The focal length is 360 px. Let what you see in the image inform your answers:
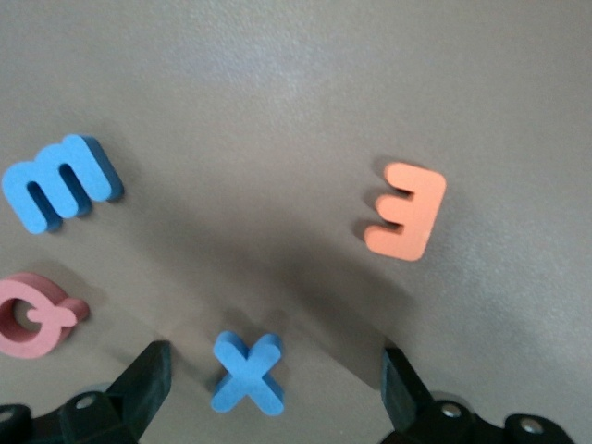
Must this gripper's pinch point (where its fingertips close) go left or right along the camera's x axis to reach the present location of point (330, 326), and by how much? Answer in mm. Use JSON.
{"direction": "right", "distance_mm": 23}

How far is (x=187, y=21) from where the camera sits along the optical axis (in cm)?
11.8

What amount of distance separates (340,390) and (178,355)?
68 mm

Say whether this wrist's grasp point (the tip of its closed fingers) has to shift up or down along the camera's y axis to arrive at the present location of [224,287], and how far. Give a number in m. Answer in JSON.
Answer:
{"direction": "up", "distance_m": 0.039}

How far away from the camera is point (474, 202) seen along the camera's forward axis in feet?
0.420

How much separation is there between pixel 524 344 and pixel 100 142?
17.8cm

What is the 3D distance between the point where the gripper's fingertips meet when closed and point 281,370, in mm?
19

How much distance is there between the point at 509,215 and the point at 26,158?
177 millimetres

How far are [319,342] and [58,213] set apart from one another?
4.24 inches

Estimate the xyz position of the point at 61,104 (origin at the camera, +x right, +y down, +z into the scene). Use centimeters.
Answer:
(-8.4, -4.3, 12.5)

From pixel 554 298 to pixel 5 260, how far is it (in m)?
0.212

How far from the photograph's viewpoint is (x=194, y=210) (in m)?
0.132

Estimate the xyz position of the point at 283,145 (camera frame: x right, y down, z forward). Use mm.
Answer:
(-5, -28, 126)

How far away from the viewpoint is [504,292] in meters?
0.135

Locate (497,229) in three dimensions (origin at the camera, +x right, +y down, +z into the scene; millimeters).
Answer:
(72, 1, 130)

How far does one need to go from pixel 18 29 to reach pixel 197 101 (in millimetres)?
63

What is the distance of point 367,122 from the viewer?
0.123 m

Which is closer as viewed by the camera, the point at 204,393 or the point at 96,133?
the point at 96,133

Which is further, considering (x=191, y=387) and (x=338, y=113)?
(x=191, y=387)

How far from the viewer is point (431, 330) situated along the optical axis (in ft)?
0.457

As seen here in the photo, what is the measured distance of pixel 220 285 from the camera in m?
0.138

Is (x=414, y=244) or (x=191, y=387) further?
(x=191, y=387)

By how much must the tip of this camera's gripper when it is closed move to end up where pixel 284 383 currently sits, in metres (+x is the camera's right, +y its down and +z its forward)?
(0.004, 0.003, -0.017)

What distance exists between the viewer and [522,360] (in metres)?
0.141

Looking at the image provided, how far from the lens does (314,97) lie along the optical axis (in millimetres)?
122
